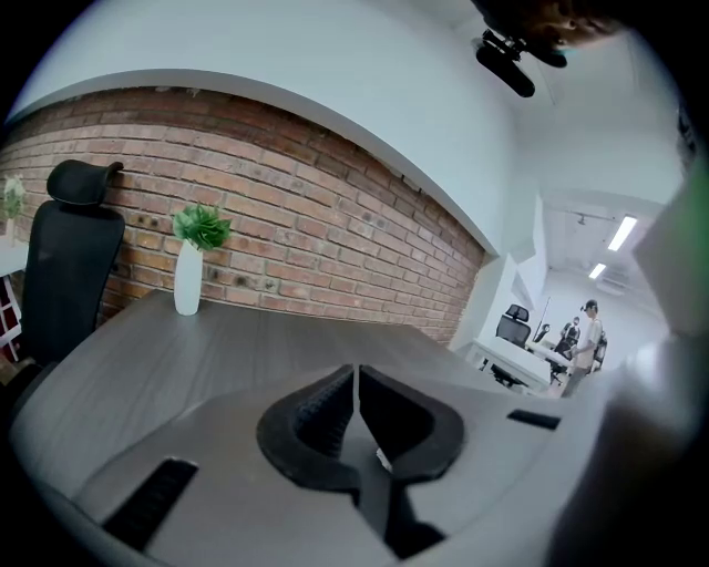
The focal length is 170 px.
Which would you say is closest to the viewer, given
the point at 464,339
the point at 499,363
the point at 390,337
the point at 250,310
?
the point at 250,310

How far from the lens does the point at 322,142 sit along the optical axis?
0.489 meters

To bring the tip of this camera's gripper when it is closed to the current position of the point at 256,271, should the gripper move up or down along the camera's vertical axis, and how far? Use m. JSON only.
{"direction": "up", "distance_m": 0.093}

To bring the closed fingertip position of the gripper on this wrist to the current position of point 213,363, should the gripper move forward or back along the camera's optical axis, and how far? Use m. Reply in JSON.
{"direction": "forward", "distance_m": 0.147}

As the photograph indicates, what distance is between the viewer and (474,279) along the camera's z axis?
1206 mm

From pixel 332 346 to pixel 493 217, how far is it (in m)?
1.245

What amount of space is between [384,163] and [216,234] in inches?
25.67

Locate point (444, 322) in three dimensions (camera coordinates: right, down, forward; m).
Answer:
(0.673, 0.295, 1.142)

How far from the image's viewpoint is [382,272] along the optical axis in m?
0.759

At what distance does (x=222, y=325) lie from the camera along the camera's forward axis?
383 mm

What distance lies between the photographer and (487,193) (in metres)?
0.796

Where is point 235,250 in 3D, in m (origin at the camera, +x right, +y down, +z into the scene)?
(-0.388, -0.106, 0.474)

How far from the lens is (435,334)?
112.9cm

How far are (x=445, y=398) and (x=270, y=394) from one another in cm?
42.2

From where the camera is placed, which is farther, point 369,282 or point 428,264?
point 428,264

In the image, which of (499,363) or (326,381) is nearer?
(326,381)

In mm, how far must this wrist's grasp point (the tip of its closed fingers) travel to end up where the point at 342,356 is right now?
383

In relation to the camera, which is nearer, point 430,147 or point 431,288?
point 430,147

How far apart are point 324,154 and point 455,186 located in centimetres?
59.9

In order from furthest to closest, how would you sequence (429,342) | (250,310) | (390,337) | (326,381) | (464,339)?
(464,339), (429,342), (390,337), (250,310), (326,381)

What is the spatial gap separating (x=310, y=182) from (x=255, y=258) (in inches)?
12.71

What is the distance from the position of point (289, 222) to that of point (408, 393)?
0.582 meters

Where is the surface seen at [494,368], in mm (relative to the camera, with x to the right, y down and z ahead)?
(1615, 981, 1471)

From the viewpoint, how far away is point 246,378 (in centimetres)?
26.5

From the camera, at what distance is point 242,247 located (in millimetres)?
481

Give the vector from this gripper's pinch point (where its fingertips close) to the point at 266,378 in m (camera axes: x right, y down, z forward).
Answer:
(-0.183, 0.136, 0.176)

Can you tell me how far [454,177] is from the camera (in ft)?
2.074
